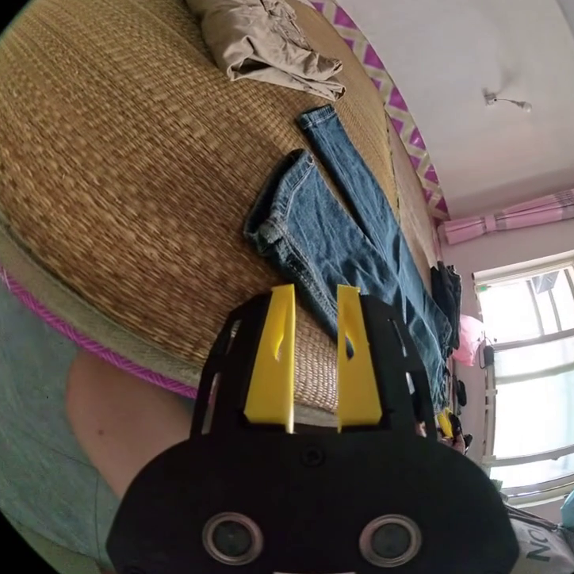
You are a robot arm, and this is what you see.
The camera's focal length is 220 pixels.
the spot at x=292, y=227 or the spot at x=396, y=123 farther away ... the spot at x=396, y=123
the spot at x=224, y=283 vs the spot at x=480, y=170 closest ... the spot at x=224, y=283
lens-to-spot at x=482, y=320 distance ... 150 cm
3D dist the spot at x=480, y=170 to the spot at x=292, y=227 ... 250 cm
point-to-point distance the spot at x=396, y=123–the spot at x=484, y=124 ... 84 cm
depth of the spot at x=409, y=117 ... 138 cm
